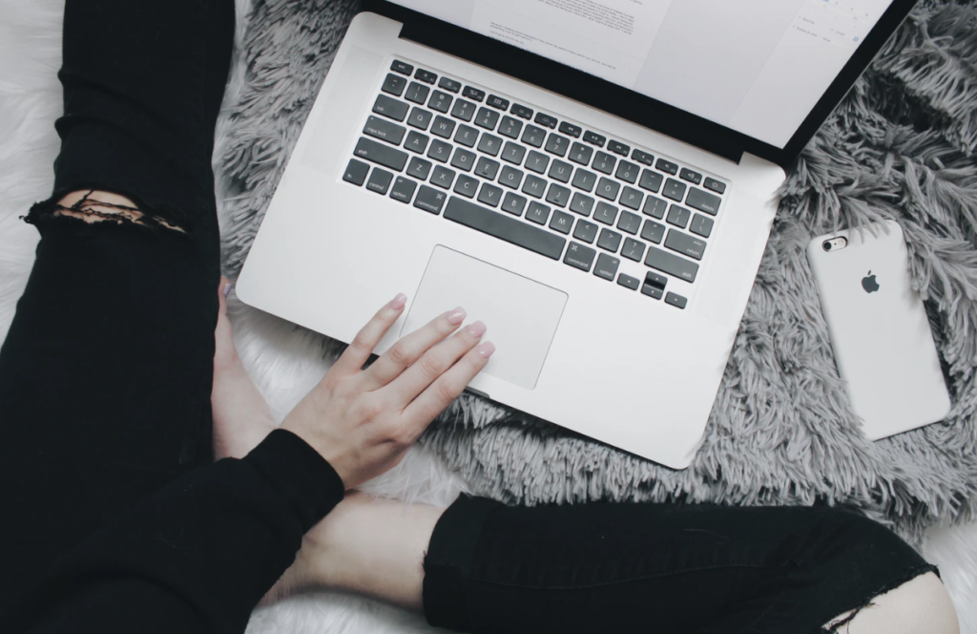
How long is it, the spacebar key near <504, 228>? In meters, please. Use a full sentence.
At its longest, the spacebar key near <504, 228> measures roughly 0.09 m.

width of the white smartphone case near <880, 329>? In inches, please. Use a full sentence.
The span of the white smartphone case near <880, 329> from edge to edge is 3 in.

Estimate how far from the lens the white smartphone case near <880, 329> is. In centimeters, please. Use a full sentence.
Measured from the camera, the white smartphone case near <880, 329> is 59 cm away.

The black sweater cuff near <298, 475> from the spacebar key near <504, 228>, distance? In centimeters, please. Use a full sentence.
Measured in 3D, the distance from the black sweater cuff near <298, 475> to the spacebar key near <504, 228> is 23 cm.

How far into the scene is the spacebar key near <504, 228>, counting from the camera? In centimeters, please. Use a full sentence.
The spacebar key near <504, 228> lies at roughly 54 cm from the camera.

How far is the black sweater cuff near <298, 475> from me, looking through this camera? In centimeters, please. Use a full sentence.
The camera is separated from the black sweater cuff near <298, 475> by 53 cm.

